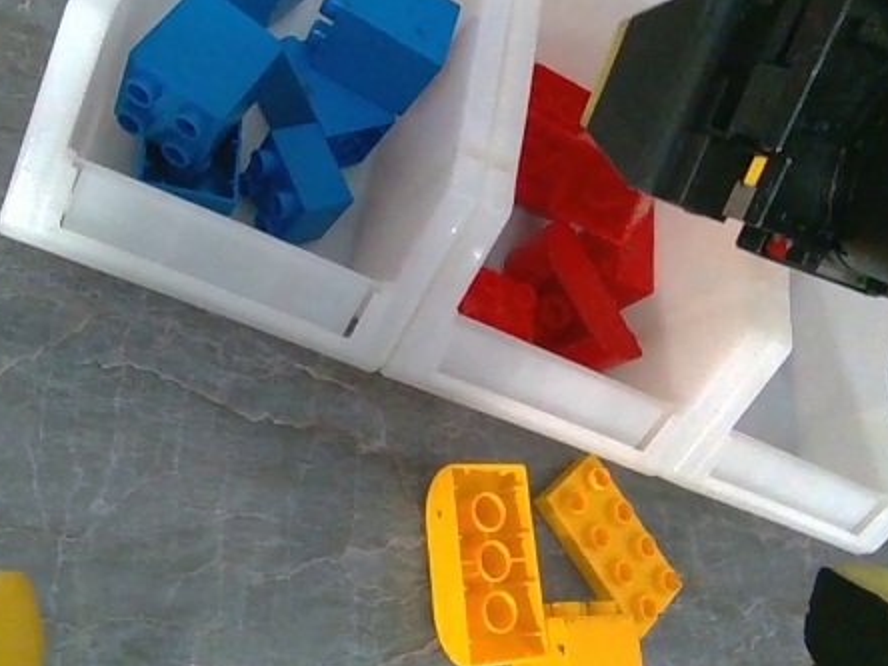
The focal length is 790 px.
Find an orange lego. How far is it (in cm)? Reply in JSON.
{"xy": [487, 591], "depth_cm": 25.9}
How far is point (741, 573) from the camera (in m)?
0.34
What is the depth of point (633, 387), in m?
0.31
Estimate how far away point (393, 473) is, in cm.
27.8
